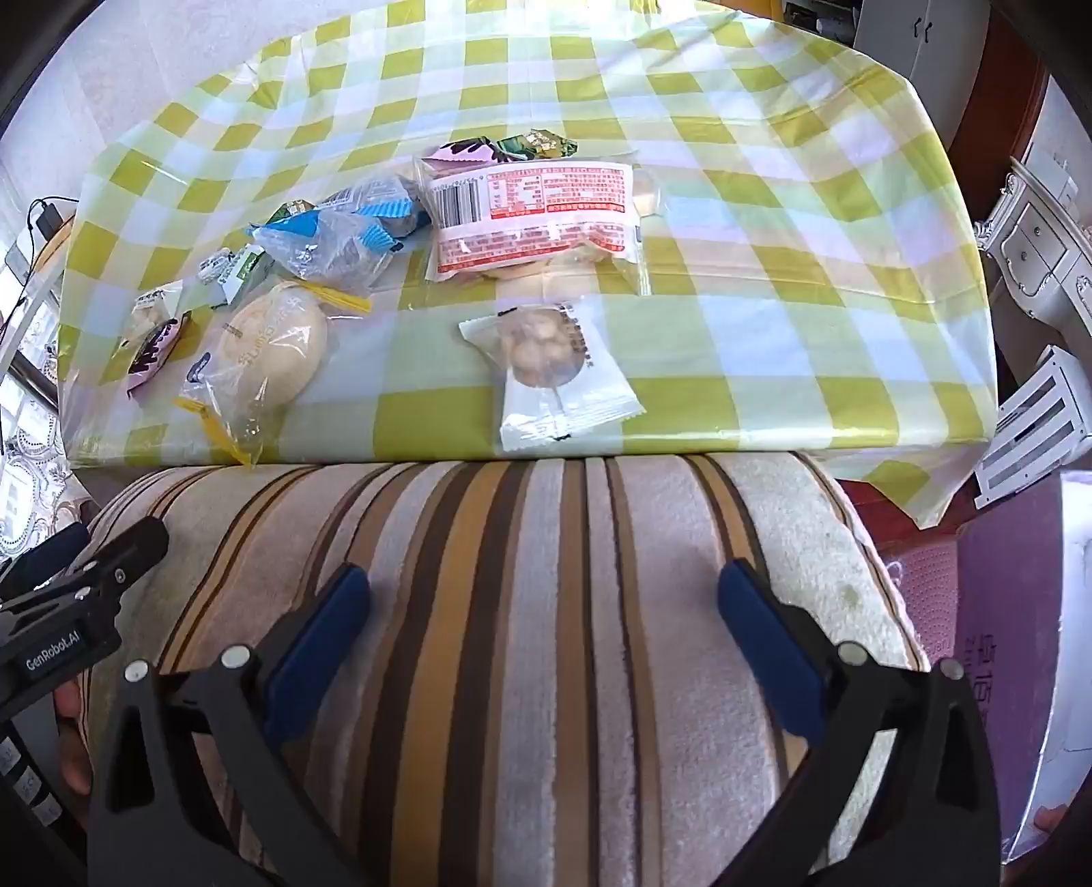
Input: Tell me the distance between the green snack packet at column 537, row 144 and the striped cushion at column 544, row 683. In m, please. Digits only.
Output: 0.348
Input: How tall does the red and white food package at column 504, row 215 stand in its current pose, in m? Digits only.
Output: 0.065
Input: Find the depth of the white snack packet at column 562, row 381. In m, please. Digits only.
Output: 0.178
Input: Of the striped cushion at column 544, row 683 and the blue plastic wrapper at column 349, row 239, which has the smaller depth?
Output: striped cushion
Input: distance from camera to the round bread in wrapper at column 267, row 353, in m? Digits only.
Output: 0.162
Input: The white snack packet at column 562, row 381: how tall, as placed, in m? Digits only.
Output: 0.021
